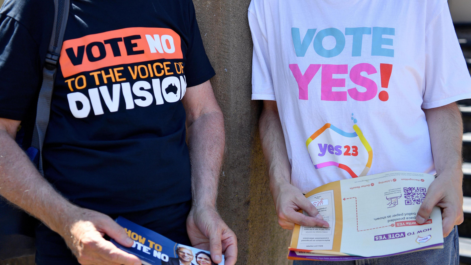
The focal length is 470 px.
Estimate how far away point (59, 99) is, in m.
0.886
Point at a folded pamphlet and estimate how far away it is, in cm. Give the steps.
Position in the image: (368, 219)
Edges: (292, 236), (439, 208)
Size in the image = sqrt((439 - 292)^2 + (236 - 208)^2) = 150 px
Real size ≈ 29.0 cm
Distance = focal length * real size / size in the image = 470 * 29.0 / 150 = 90.9 cm
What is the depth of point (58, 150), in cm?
88.6
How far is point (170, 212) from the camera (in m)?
0.960
